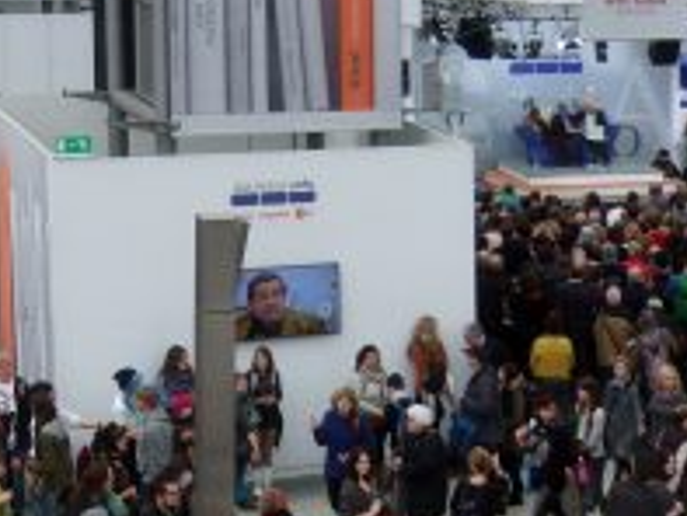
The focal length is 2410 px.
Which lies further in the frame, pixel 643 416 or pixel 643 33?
pixel 643 33

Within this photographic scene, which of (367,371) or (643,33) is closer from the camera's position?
(367,371)

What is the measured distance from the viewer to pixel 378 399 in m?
16.2

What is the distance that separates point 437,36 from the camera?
3468 cm

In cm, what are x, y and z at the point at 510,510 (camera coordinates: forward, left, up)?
(1656, -115, -174)

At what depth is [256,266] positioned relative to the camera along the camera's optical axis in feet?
57.2

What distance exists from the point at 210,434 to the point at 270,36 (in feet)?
20.2

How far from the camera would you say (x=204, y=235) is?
1199cm

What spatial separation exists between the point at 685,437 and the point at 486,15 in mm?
20463

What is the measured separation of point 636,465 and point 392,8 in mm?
5766

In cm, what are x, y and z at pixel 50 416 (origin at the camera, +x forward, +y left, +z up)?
(1513, 180, -98)

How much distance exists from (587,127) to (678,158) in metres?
1.49

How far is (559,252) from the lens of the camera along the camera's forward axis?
19890mm

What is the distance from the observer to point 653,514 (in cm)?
1273

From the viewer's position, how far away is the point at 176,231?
17341 mm

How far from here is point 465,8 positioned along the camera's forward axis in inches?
1374

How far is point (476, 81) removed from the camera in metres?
34.2

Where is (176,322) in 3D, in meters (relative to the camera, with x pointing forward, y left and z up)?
(17.41, 1.19, -0.46)

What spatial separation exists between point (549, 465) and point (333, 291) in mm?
3010

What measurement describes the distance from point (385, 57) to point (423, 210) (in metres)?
1.19
